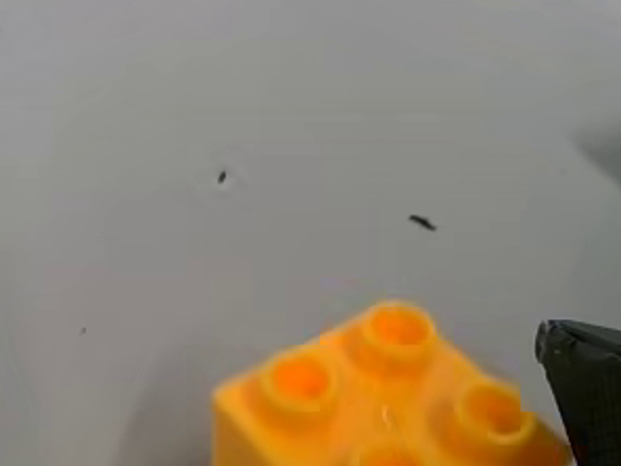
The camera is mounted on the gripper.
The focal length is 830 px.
| depth to the spot at (548, 138) | 21 cm. |
| camera range to the spot at (590, 182) | 20 cm. |
| the spot at (84, 366) camera distance | 14 cm. |
| farther from lens, the spot at (107, 335) or the spot at (540, 145) | The spot at (540, 145). |
| distance the spot at (590, 182) to the spot at (406, 400) | 12 cm. |
| estimated depth of the spot at (431, 454) | 9 cm. |
| the spot at (406, 400) distance to camera | 10 cm. |
